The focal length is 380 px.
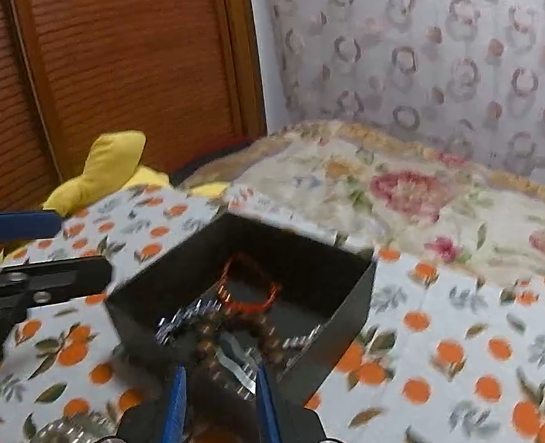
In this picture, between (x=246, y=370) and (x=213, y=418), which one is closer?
(x=213, y=418)

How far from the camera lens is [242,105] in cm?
140.7

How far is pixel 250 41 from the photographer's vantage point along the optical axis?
1.949m

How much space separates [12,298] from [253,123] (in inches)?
57.86

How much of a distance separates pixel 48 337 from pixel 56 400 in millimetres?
72

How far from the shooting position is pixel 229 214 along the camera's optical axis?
30.1 centimetres

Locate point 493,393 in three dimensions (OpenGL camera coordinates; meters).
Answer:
(0.151, -0.104, -0.202)

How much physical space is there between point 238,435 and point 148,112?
3.351ft

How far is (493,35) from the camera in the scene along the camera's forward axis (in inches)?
57.98

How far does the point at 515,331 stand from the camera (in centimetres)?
24.4

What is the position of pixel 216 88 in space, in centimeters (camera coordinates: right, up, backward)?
(-18.0, 46.7, -126.2)

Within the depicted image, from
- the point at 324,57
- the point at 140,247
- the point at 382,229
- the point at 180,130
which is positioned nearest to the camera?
the point at 140,247

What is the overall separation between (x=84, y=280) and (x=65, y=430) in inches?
4.42

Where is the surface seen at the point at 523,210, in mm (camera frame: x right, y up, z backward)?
(752, 66, -960)

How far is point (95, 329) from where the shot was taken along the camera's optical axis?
0.274 meters

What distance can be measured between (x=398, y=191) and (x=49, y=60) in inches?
38.68

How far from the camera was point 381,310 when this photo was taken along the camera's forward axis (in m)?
0.276

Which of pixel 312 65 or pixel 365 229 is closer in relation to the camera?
pixel 365 229

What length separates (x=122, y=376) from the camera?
0.765ft

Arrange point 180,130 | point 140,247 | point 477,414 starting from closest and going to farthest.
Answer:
point 477,414
point 140,247
point 180,130

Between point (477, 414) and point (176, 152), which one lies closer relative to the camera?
point (477, 414)

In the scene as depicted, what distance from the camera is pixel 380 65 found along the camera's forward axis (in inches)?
74.50

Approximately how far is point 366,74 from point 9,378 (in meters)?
2.106
